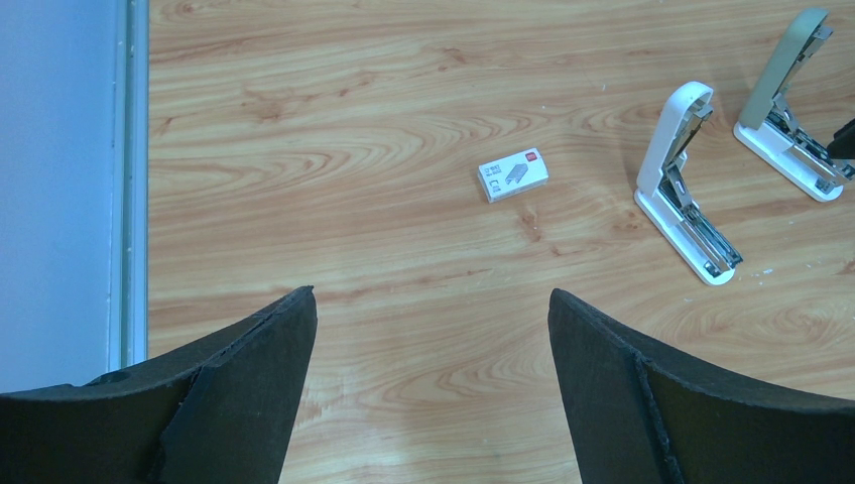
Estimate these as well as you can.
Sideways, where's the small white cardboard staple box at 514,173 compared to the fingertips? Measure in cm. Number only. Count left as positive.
-6.8
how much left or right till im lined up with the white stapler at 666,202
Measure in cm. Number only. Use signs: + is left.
-19.2
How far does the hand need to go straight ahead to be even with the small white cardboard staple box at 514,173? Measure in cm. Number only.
20.1
